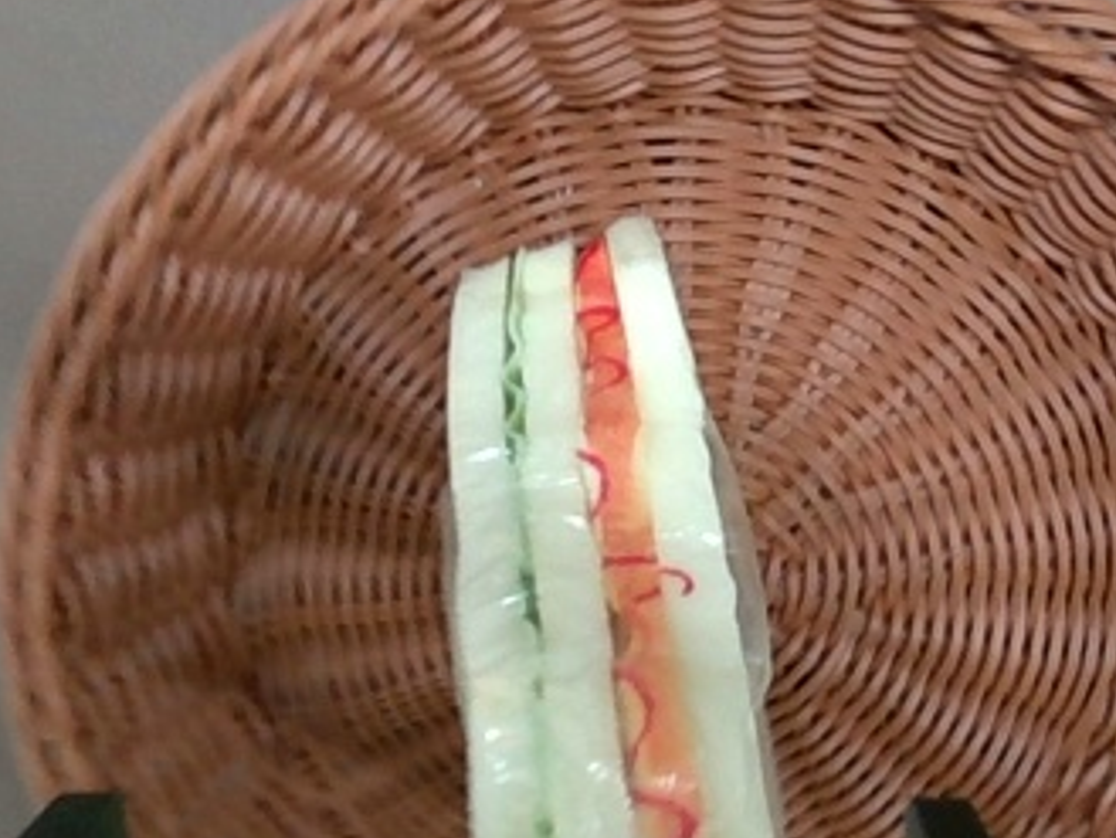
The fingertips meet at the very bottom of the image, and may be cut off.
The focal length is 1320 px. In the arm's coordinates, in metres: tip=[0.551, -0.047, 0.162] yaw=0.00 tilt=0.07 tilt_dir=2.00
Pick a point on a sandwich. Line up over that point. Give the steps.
Sandwich: at (598, 649)
Going straight down, the gripper lands at: (557, 682)
Gap right in the image: about 0.007 m
Gap up in the image: about 0.004 m
Image right, in the arm's axes = (cos(yaw), sin(yaw)) = (cos(0.00), sin(0.00)) = (1.000, 0.000)
Image up, in the arm's axes = (-sin(yaw), cos(yaw)) = (0.000, 1.000)
Move = gap right * image right + gap up * image up = 0.007 * (1.000, 0.000) + 0.004 * (0.000, 1.000) = (0.007, 0.004) m
Goal = tip + move = (0.551, -0.047) + (0.007, 0.004) = (0.558, -0.043) m
Length of the move = sqrt(0.007^2 + 0.004^2) = 0.008 m
Lined up before moving (within 0.02 m)? 0.008 < 0.02, so yes
